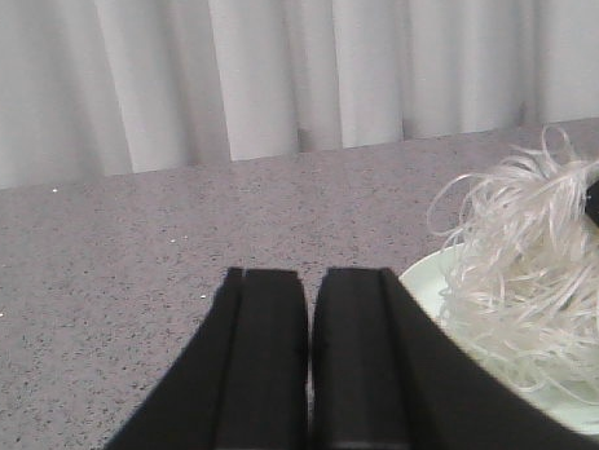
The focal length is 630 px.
Operator: From where the camera is, is the spot at pixel (370, 114) the more distant one compared to the spot at pixel (287, 313)?
Robot: yes
Operator: If you measured from the camera, how much farther would the spot at pixel (388, 242) be than the spot at pixel (365, 304), in centimeters?
Robot: about 41.4cm
Operator: whats closer to the camera the spot at pixel (56, 201) or the spot at pixel (214, 292)
Robot: the spot at pixel (214, 292)
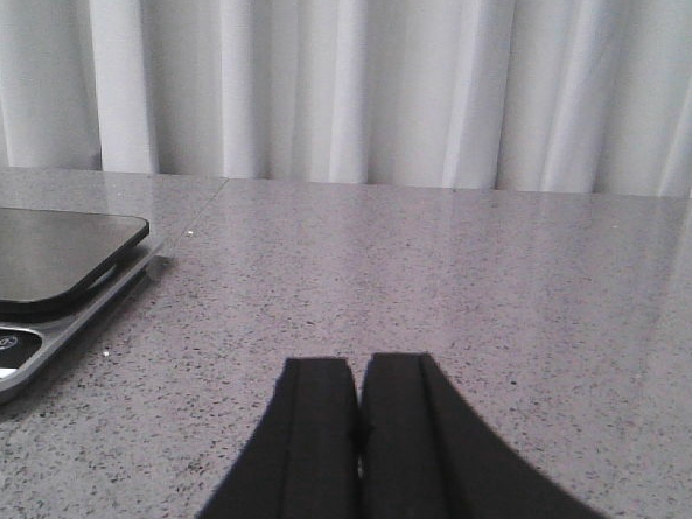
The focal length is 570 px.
Operator: From where the camera is, is the spot at pixel (218, 439) the more distant one compared to the spot at pixel (489, 443)?
Robot: yes
Operator: If you measured from the camera, how much farther would the spot at pixel (626, 7) be than the spot at pixel (517, 329), in centimeters?
Robot: about 27.1cm
Operator: whats closer to the camera the spot at pixel (427, 32) or the spot at pixel (131, 296)
Robot: the spot at pixel (131, 296)
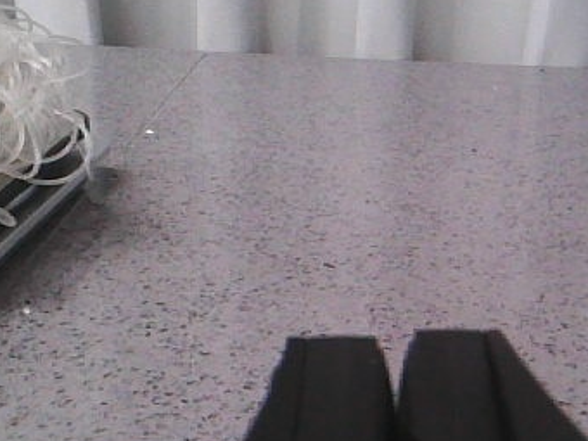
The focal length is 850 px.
Operator: From where the camera is, is the spot at pixel (542, 279) the more distant one compared to the spot at pixel (222, 398)?
Robot: yes
Operator: If you measured from the camera, how much farther would the spot at pixel (370, 71) be than the spot at pixel (505, 229), in centimeters?
Robot: about 25.5cm
